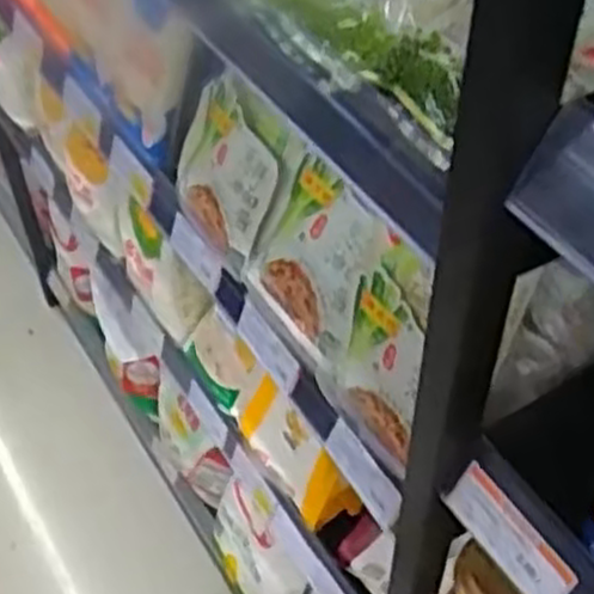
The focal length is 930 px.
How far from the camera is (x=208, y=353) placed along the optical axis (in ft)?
3.566

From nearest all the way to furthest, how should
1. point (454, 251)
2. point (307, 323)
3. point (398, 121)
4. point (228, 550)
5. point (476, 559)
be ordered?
1. point (454, 251)
2. point (398, 121)
3. point (476, 559)
4. point (307, 323)
5. point (228, 550)

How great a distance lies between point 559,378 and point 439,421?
10.9 cm

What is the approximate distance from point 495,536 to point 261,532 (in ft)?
2.376

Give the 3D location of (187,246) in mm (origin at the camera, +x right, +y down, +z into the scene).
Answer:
(-106, -48, 898)

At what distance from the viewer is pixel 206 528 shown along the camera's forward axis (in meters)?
1.430

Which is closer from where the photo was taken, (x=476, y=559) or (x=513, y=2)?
(x=513, y=2)

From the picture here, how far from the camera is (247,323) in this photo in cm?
83.0

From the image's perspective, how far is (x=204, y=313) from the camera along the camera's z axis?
1087 mm

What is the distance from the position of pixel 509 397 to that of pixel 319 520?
405 mm

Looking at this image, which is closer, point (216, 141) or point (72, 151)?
point (216, 141)

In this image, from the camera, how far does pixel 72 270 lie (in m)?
1.557

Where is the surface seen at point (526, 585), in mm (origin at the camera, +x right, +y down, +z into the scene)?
(138, 173, 549)

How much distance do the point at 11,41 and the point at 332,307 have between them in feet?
2.445

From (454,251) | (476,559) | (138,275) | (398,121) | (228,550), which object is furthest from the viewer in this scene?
(228,550)

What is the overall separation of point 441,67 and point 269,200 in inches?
12.14

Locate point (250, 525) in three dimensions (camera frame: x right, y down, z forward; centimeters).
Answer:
(-6.5, 31.7, 127.1)

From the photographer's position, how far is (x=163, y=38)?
846mm

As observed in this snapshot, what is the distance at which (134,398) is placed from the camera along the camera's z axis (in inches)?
61.27

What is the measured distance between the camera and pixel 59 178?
4.474ft

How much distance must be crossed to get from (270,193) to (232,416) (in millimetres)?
364

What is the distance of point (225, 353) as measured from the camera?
41.81 inches

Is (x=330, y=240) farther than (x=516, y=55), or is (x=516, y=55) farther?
(x=330, y=240)
